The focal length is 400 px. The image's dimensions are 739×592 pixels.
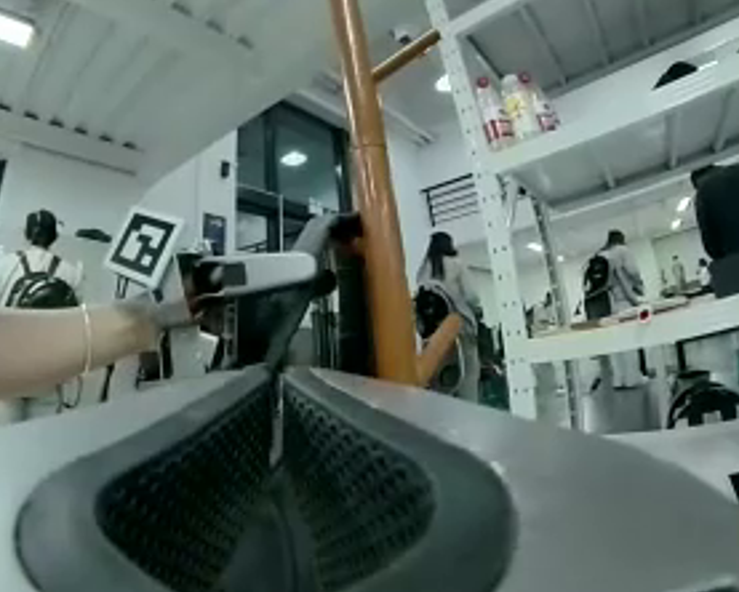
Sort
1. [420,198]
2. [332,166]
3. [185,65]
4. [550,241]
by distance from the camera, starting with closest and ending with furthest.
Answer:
[550,241] → [185,65] → [332,166] → [420,198]

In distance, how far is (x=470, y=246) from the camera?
748.7 cm

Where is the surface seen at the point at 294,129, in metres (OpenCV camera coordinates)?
(-1.032, -2.379, 5.406)

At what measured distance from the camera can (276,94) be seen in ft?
7.593

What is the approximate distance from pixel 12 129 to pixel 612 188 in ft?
12.872

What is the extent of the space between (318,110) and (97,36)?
4.054 meters

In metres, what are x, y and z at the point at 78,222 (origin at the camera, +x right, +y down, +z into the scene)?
(-2.495, -0.504, 2.889)

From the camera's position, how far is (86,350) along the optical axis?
32.4 centimetres

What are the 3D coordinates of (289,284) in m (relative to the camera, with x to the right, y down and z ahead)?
(-0.063, -0.008, 0.321)

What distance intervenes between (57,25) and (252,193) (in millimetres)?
3197

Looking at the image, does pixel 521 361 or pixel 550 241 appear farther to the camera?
pixel 550 241

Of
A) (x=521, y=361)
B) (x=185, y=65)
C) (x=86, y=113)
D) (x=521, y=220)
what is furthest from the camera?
(x=521, y=220)

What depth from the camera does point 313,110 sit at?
546.8cm

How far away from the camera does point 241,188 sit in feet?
14.933

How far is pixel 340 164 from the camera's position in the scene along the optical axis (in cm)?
622.3

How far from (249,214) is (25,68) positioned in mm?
3063

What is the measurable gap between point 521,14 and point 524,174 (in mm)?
451

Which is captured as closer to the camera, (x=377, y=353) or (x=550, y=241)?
(x=377, y=353)

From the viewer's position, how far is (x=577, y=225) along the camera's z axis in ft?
19.745

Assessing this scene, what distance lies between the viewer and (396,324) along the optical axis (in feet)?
1.024

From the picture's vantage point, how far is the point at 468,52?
39.69 inches

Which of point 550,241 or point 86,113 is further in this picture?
point 86,113

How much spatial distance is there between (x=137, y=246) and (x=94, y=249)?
295.7 cm
